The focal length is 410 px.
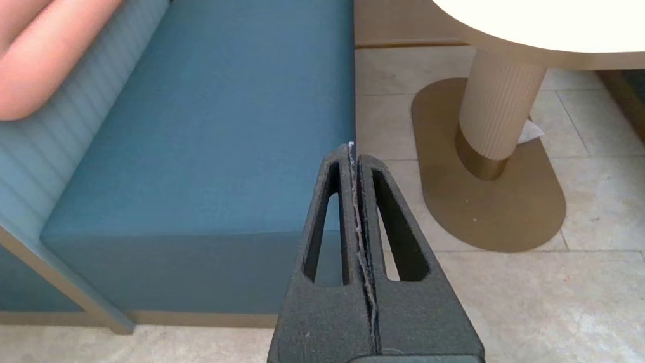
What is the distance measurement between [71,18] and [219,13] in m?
0.47

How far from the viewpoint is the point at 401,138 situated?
50.75 inches

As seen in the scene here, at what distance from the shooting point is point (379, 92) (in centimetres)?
143.7

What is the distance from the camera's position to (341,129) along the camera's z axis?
0.73m

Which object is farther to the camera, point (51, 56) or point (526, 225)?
point (526, 225)

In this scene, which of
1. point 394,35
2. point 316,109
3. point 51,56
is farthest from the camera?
point 394,35

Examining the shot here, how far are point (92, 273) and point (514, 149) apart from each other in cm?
103.7

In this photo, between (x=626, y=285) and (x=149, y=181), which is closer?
(x=149, y=181)

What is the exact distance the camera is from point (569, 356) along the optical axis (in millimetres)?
885

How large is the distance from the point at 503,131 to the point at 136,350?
1.02 m

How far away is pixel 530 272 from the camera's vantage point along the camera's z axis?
1006mm

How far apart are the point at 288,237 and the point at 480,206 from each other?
68.0 centimetres

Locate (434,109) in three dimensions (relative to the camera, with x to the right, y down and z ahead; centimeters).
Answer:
(36.6, -23.8, 137.1)

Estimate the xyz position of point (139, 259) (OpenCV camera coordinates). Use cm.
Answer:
(-30.8, 13.0, 68.4)

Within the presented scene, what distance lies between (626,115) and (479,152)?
578 mm

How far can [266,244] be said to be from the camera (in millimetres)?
648

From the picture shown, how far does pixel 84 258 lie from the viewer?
0.68 m

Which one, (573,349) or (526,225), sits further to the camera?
(526,225)

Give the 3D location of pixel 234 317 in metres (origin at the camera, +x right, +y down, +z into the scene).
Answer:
(-0.191, 0.291, 0.885)

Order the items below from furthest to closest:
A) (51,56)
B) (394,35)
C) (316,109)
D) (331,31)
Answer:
(394,35) → (331,31) → (316,109) → (51,56)

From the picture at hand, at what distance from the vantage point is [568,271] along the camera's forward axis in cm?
100.4

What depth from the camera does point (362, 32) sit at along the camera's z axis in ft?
5.24

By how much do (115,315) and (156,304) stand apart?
0.10 meters
